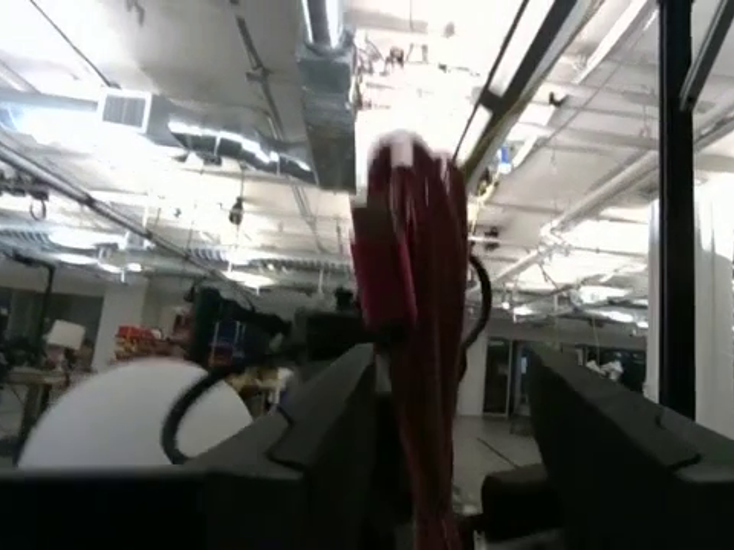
The range from the camera to pixel (375, 101) is 323 cm.
The camera's distance to pixel (441, 144) comes out to 354 cm.
Along the depth axis, pixel (644, 103) lies beyond pixel (324, 503) by 290 cm.
Pixel (719, 225) and pixel (375, 101) are 274 cm apart.
The segment joining pixel (578, 463) and pixel (644, 103) has a length of 353 cm.
Between pixel (441, 144) and pixel (711, 356), the distance is 249 cm.
The distance between the lens and pixel (578, 463) is 8 cm.
